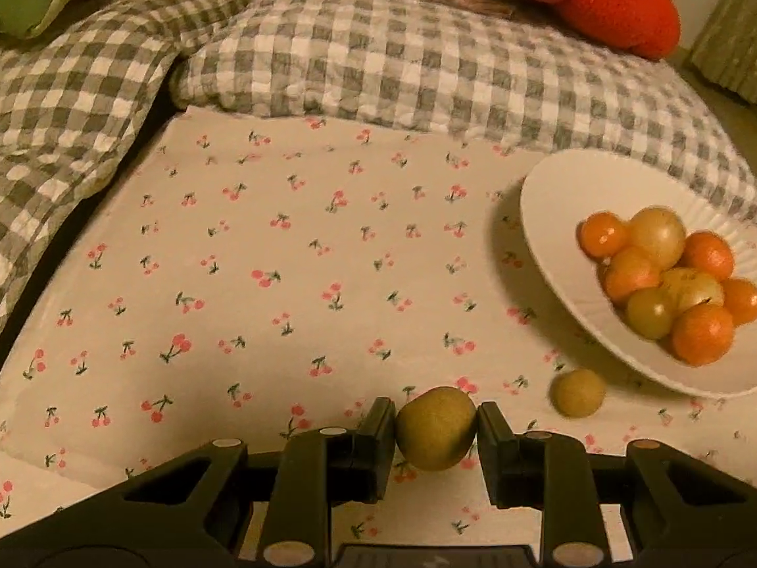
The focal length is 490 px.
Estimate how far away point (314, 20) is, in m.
0.351
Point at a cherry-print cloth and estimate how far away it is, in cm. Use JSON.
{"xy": [268, 278], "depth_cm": 27.2}
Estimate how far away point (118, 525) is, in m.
0.058
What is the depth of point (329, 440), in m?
0.104
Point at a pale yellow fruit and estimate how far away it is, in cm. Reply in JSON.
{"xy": [688, 286], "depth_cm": 27.7}
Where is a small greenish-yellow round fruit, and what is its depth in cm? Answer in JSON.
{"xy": [436, 426], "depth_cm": 14.1}
